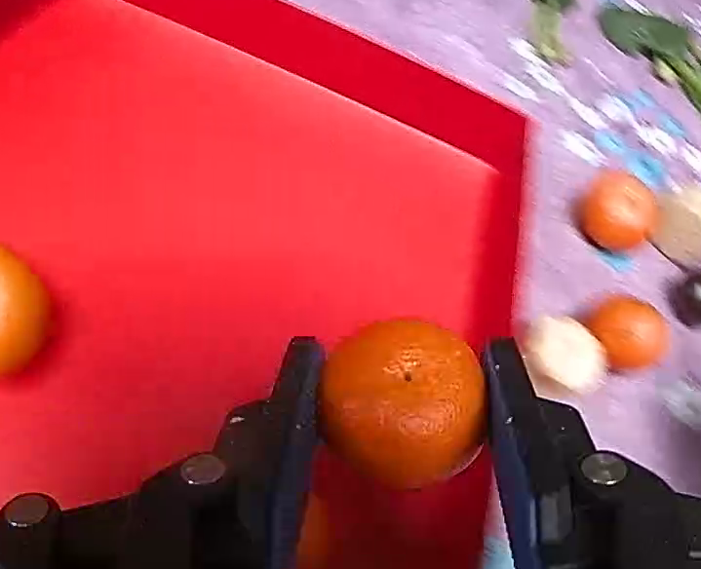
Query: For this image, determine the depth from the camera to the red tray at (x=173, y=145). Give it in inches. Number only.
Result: 8.5
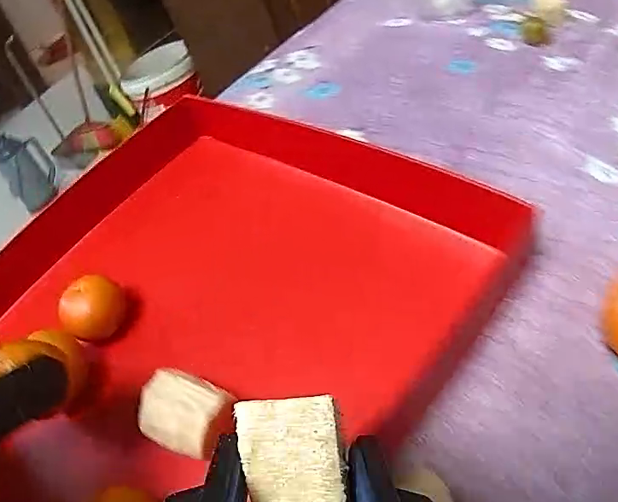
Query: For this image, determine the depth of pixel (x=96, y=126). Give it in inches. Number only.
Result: 83.8
